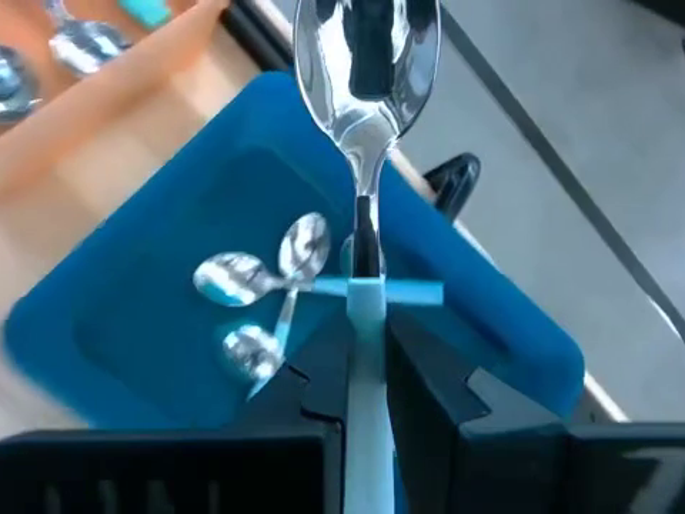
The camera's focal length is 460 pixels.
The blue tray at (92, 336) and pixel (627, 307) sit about 180.4cm from each other.
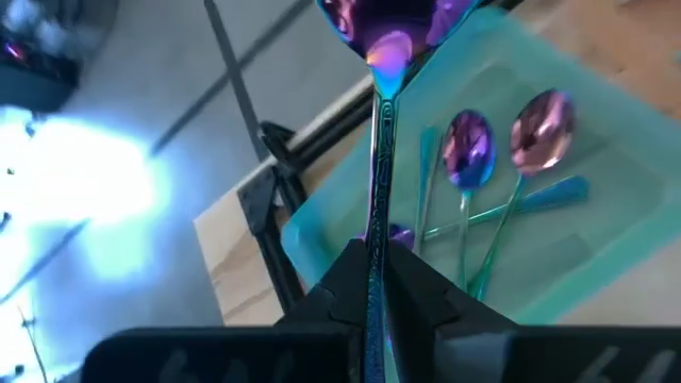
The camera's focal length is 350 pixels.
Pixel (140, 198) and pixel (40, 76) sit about 141.1cm from each other.
